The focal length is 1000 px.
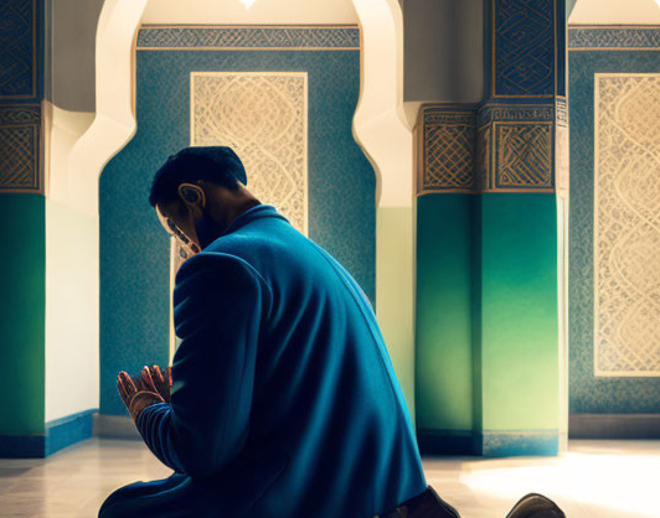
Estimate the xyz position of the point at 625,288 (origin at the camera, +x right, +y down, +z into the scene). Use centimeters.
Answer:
(200, 20, 669)

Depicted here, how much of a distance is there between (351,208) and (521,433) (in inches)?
81.0

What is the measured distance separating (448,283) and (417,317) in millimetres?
270

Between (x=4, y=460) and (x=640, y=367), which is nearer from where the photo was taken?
(x=4, y=460)

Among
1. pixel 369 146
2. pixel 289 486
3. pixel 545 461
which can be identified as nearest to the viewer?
pixel 289 486

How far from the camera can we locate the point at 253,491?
2.59 m

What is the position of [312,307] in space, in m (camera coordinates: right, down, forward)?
(-0.05, 0.13, 2.65)

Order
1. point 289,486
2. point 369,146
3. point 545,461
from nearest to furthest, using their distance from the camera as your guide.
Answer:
point 289,486
point 545,461
point 369,146

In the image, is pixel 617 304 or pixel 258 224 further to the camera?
pixel 617 304

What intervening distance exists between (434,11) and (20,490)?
3.38m

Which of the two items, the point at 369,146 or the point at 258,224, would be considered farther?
the point at 369,146

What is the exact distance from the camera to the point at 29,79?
5.62m

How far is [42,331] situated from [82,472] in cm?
91

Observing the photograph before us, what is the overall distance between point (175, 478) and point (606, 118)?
475 centimetres

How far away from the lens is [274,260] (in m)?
2.63

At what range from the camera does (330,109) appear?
22.4 ft

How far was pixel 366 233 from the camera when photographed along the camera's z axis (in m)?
6.81

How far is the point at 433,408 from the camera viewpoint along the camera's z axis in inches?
225

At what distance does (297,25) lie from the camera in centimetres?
680

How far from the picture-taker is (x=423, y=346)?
226 inches

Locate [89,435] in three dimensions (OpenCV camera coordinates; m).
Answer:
(-1.56, 1.15, 6.64)

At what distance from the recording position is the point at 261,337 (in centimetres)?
262

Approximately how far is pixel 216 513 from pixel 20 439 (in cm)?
333
